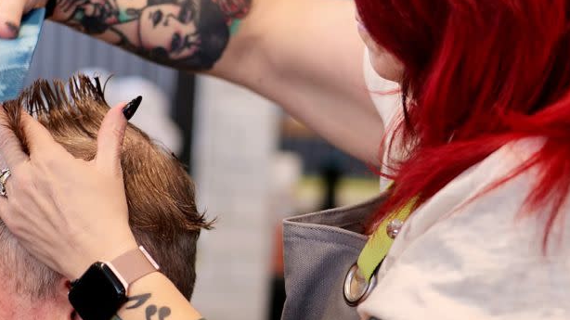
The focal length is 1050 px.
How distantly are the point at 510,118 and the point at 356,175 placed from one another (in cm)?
291

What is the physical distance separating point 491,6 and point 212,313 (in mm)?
2714

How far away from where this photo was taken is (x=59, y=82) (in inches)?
57.7

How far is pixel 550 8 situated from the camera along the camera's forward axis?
1019 millimetres

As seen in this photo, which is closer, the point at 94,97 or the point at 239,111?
the point at 94,97

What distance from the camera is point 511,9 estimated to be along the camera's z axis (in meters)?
1.02

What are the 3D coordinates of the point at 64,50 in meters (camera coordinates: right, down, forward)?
(-0.73, -0.36, 3.47)

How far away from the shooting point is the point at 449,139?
1087 millimetres

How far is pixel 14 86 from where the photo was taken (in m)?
1.18

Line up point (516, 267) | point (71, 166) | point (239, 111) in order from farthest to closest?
point (239, 111) → point (71, 166) → point (516, 267)

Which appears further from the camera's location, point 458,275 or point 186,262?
point 186,262

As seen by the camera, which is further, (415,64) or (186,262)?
(186,262)

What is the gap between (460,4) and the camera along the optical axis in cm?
104

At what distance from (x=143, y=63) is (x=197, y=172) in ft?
1.35

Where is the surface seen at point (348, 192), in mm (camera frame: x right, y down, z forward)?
(235, 120, 3890)

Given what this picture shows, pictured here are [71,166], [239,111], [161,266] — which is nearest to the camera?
[71,166]

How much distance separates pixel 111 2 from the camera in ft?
5.24

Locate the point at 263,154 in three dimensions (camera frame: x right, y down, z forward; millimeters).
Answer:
(-74, -19, 3556)

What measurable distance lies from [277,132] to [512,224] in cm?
261

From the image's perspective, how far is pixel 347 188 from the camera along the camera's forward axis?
3899 millimetres

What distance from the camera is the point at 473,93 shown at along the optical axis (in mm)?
1059

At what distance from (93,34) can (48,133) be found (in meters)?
0.40

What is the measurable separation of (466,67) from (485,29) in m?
0.04
